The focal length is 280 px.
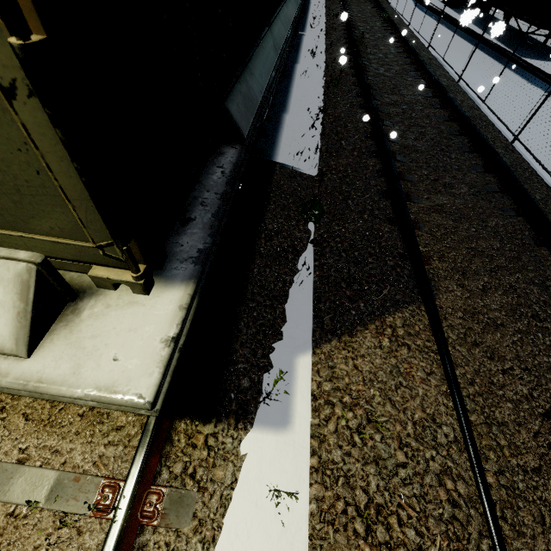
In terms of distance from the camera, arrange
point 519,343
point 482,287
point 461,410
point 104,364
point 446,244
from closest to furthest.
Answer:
point 104,364 → point 461,410 → point 519,343 → point 482,287 → point 446,244

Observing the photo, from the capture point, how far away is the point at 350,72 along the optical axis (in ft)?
26.0

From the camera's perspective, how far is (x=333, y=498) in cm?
198

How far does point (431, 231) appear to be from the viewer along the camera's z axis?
387cm

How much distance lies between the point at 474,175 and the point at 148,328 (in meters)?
5.99

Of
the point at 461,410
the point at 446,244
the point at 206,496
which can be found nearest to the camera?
the point at 206,496

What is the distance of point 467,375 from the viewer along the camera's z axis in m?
2.55

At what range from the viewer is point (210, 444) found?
2.16 m

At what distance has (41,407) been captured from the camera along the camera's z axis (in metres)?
2.22

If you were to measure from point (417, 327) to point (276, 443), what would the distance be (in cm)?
176

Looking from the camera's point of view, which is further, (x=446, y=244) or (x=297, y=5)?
(x=297, y=5)

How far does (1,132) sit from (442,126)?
25.0 ft

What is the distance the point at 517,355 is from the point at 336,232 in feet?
7.70

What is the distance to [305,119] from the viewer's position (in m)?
5.88

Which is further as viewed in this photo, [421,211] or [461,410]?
[421,211]

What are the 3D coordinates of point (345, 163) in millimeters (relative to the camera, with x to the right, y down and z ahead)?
(1247, -1996, 4895)

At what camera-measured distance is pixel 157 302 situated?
1145 millimetres

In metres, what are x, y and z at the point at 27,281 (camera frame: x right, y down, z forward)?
(-0.84, 0.02, 0.93)

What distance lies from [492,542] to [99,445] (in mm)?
2813

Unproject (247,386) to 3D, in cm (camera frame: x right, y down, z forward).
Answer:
(-25, 100, 248)

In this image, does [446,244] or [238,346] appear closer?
[238,346]

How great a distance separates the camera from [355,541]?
183 cm

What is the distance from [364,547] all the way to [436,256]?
3.07 metres
